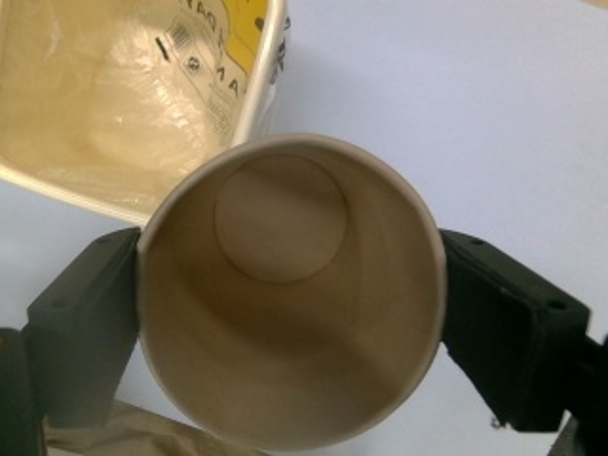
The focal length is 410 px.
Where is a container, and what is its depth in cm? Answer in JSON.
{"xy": [124, 84], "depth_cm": 35.7}
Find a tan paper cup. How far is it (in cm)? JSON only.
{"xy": [293, 261], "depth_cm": 16.5}
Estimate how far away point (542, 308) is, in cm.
6.2
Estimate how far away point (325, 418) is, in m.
0.088
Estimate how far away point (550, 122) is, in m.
0.352
